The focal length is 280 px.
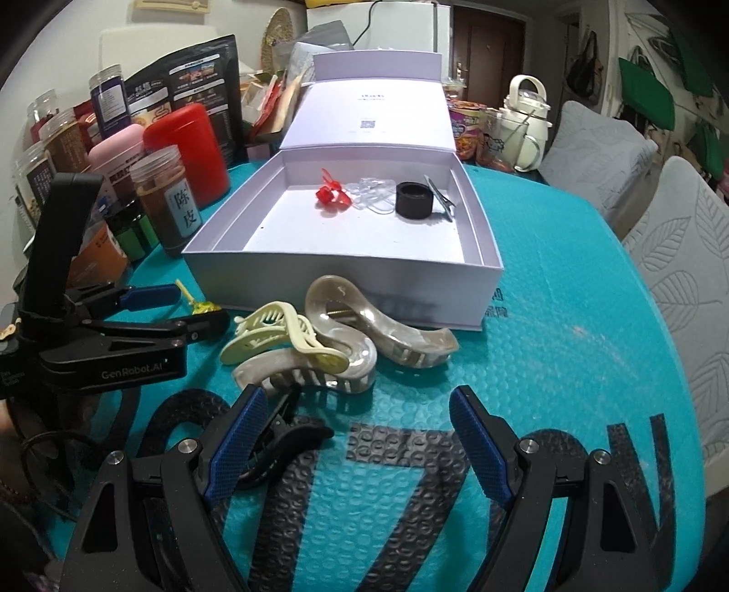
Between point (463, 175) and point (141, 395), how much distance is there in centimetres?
34.8

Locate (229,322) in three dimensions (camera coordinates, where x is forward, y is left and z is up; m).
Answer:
(0.190, 0.094, -0.008)

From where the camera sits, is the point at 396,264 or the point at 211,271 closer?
the point at 396,264

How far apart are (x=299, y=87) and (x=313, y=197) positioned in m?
0.259

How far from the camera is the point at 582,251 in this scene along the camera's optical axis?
0.802 ft

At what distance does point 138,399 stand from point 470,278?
248 millimetres

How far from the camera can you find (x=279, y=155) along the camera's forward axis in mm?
305

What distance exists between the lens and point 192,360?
0.592ft

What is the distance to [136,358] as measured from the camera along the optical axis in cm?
10.1

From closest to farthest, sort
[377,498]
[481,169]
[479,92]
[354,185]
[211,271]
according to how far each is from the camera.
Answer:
[377,498] → [211,271] → [354,185] → [481,169] → [479,92]

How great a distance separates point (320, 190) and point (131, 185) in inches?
11.13

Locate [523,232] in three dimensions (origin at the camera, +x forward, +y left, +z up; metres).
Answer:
(0.266, -0.185, 0.088)

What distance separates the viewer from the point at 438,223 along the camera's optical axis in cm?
27.2

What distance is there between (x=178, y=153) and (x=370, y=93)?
297 mm

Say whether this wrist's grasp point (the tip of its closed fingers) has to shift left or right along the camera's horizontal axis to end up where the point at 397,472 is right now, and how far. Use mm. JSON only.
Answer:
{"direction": "right", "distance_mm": 19}

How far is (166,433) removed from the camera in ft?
0.466

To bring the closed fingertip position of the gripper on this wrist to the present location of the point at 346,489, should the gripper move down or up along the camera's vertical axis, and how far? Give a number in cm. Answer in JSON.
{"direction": "down", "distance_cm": 5.7}

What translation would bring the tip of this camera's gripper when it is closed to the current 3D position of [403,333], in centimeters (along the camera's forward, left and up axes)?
(2.2, -2.3, 2.4)

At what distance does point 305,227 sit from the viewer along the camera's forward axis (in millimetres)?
276

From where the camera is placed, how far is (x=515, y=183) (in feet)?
1.103

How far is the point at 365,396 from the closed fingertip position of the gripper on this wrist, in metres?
0.036

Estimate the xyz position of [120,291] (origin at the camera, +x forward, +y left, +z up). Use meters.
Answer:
(0.160, 0.185, 0.015)

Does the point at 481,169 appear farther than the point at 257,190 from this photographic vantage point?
Yes

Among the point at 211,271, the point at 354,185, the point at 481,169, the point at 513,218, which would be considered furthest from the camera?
the point at 481,169

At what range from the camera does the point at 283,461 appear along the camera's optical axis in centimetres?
13.5

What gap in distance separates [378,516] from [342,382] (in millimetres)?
76

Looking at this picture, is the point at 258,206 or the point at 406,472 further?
the point at 258,206
